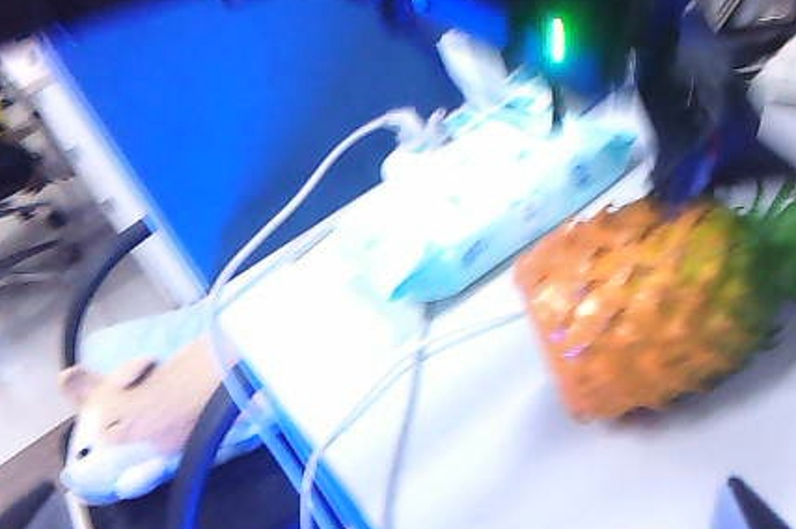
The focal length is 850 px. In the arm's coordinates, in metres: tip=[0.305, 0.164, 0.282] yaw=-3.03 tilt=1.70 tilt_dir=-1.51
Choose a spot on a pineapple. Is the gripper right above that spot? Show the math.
Pineapple: pixel (653, 300)
Where the gripper would land: below the picture
Error right in the picture ≈ 0.035 m
Error up in the picture ≈ 0.270 m
Picture right, in the arm's axes = (cos(yaw), sin(yaw)) = (cos(-3.03), sin(-3.03)) = (-0.994, -0.111)
Picture up, in the arm's axes = (-sin(yaw), cos(yaw)) = (0.111, -0.994)
Move = error right × picture right + error up × picture up = 0.035 × (-0.994, -0.111) + 0.270 × (0.111, -0.994) = (-0.005, -0.272) m
Target = tip + move = (0.305, 0.164) + (-0.005, -0.272) = (0.300, -0.108) m
Distance to move = √((-0.005)² + (-0.272)²) = 0.272 m
Lined up (within 0.02 m)? 0.272 ≥ 0.02, so no
